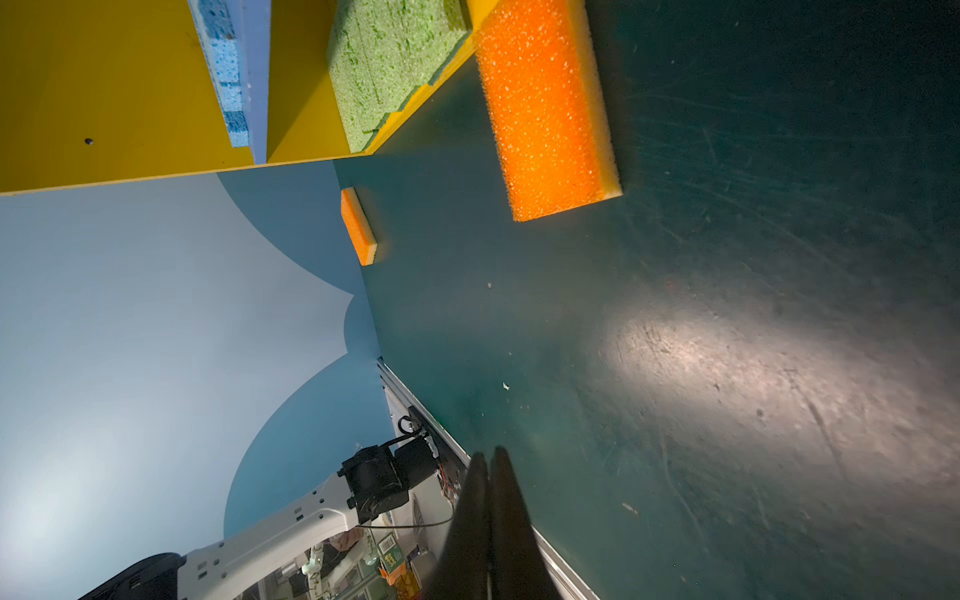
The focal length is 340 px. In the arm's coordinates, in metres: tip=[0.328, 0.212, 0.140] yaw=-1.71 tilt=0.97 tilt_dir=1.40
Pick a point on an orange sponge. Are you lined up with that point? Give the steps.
Orange sponge: pixel (535, 48)
Where the gripper would land if lowered vertically: (701, 317)
Offset right in the picture ≈ -0.103 m
Offset up in the picture ≈ 0.112 m
Picture right, in the arm's axes = (cos(yaw), sin(yaw)) = (cos(-1.71), sin(-1.71)) = (-0.139, -0.990)
Picture up, in the arm's axes = (-sin(yaw), cos(yaw)) = (0.990, -0.139)
Move = offset right × picture right + offset up × picture up = -0.103 × (-0.139, -0.990) + 0.112 × (0.990, -0.139) = (0.125, 0.086) m
Goal = tip + move = (0.328, 0.212) + (0.125, 0.086) = (0.453, 0.298) m
Length of the move = √(0.125² + 0.086²) = 0.152 m
Lined up (within 0.02 m)? 0.152 ≥ 0.02, so no
